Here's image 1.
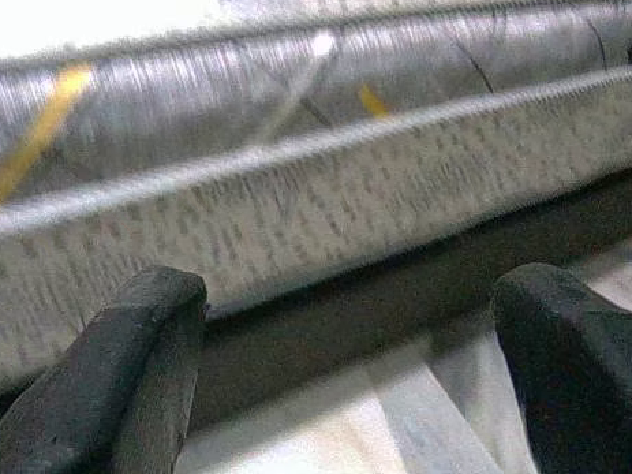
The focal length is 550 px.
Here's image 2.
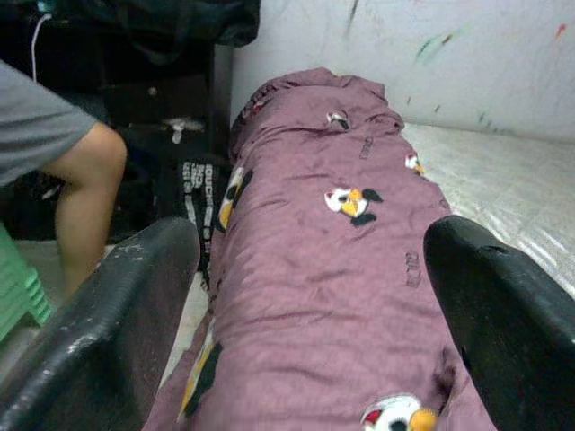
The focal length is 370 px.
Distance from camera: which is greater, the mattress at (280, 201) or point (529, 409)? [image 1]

The mattress at (280, 201)

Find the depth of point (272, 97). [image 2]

121.6 centimeters

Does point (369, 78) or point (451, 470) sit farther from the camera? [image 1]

Point (451, 470)

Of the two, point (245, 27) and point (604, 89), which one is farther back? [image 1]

Point (604, 89)

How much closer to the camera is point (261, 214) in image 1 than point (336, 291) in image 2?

18.9 centimeters

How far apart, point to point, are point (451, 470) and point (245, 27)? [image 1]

51.3 centimeters

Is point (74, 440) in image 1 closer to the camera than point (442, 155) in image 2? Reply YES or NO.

YES

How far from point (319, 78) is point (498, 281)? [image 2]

129.3 centimeters

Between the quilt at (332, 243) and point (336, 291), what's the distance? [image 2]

12.8 centimeters

